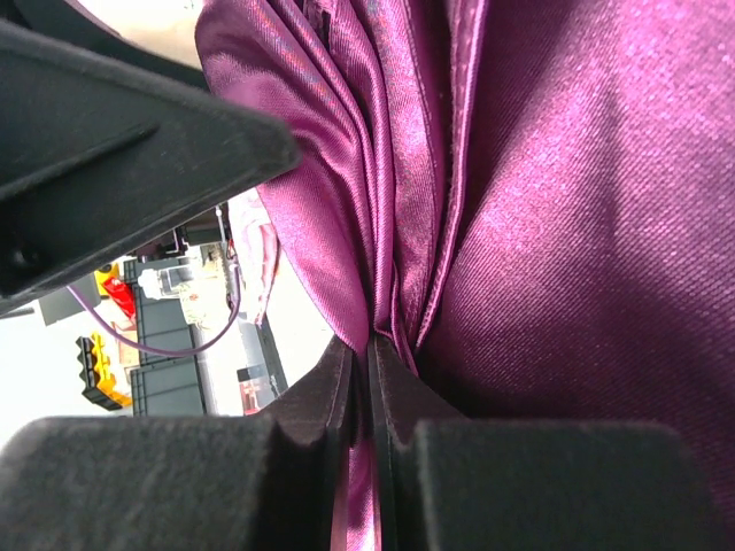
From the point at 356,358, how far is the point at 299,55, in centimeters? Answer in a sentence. The distance separating the point at 356,358 and the point at 299,55 is roughly 8.1 centimetres.
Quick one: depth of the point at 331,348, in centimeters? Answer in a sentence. From the lens, the point at 331,348 is about 12.3 centimetres away.
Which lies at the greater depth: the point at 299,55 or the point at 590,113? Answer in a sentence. As for the point at 299,55 and the point at 590,113, the farther away is the point at 299,55.
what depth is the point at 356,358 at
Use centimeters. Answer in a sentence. From the look of it, the point at 356,358 is 12.4 centimetres from the camera.
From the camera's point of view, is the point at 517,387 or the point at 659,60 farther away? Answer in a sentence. Between the point at 659,60 and the point at 517,387, the greater distance from the camera belongs to the point at 517,387.
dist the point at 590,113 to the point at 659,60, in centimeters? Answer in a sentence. Taking depth into account, the point at 590,113 and the point at 659,60 are 1.1 centimetres apart.
